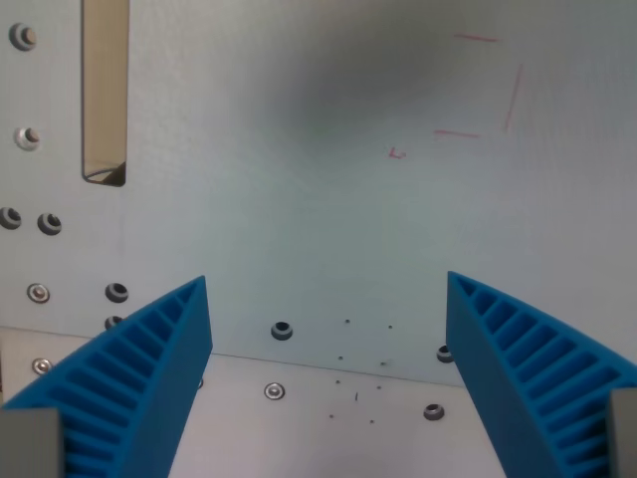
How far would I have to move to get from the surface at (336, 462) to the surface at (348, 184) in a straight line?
Roughly 26.1 centimetres in a straight line.
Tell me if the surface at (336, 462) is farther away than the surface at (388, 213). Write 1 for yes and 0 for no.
1
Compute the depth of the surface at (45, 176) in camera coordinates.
It's 44.8 centimetres away.
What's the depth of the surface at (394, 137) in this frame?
Roughly 43.6 centimetres from the viewpoint.
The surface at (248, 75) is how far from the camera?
41.8 centimetres from the camera.
